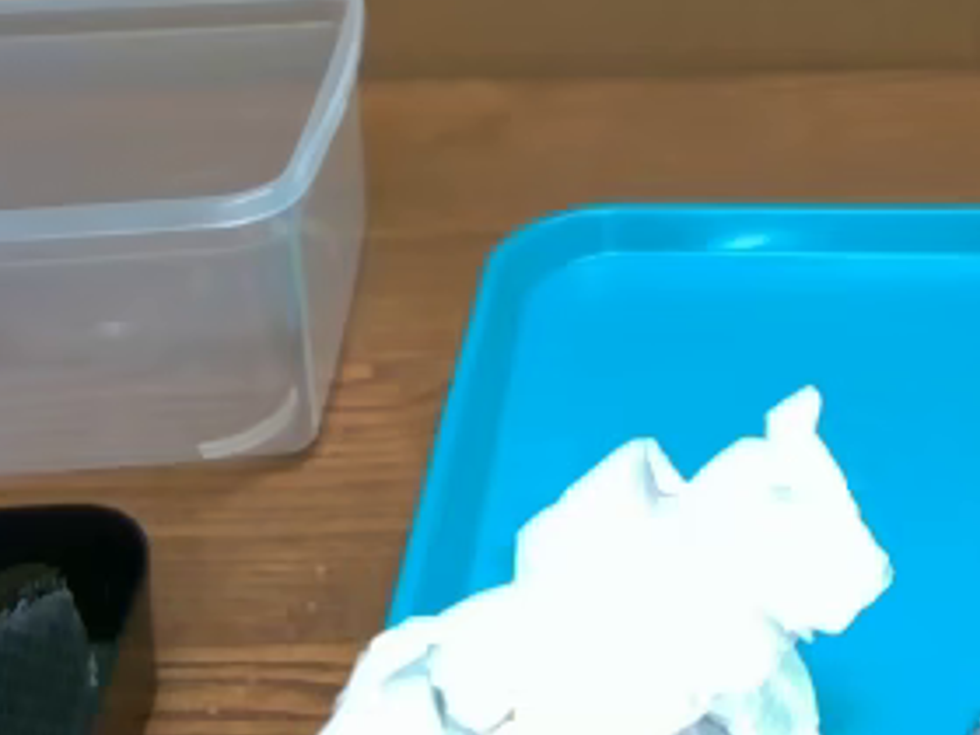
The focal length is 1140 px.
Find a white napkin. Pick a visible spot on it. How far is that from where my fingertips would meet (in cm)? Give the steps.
Where the fingertips would meet: pixel (617, 629), depth ≈ 9.5 cm
White napkin: pixel (617, 663), depth ≈ 23.9 cm
Ahead = object depth - fingertip depth = 23.9 - 9.5 = 14.4 cm
Right of the fingertips ≈ -0.1 cm
Down from the fingertips ≈ 5.8 cm
Distance = √(ahead² + right² + down²) = √(14.4² + (-0.1)² + 5.8²) = 15.5 cm
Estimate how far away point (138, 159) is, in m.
0.471
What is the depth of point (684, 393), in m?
0.383
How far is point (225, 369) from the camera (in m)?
0.339
